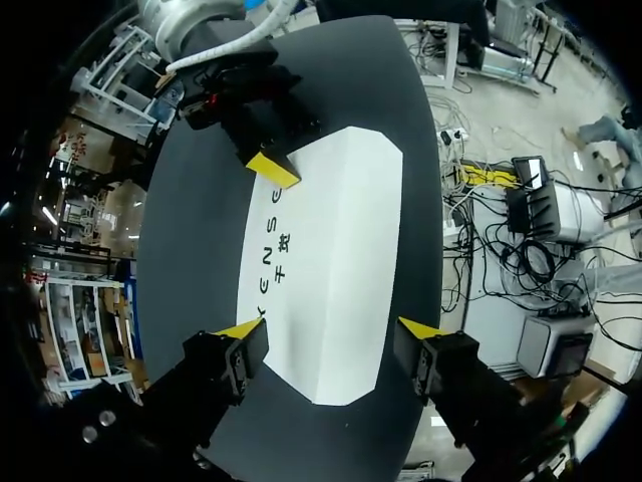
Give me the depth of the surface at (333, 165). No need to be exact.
Somewhere near 0.14 m.
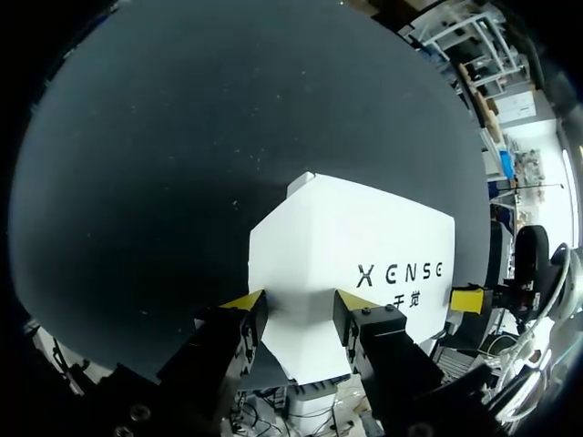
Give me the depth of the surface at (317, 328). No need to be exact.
Somewhere near 0.11 m.
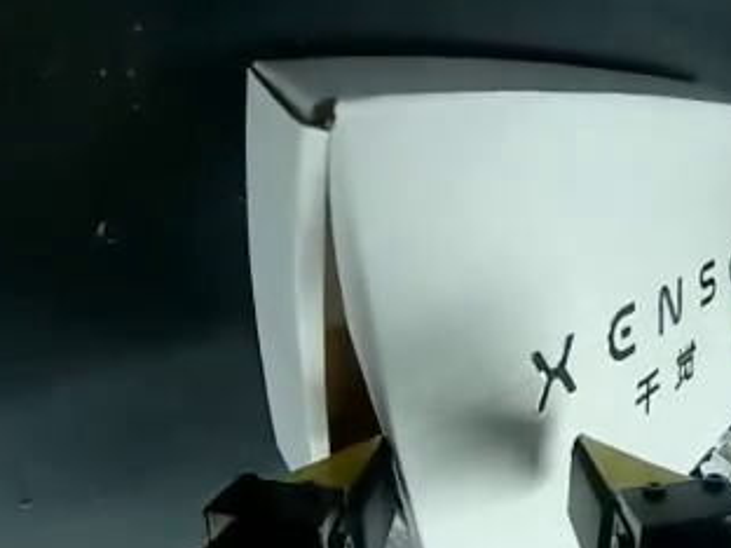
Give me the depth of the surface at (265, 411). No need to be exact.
Somewhere near 0.17 m.
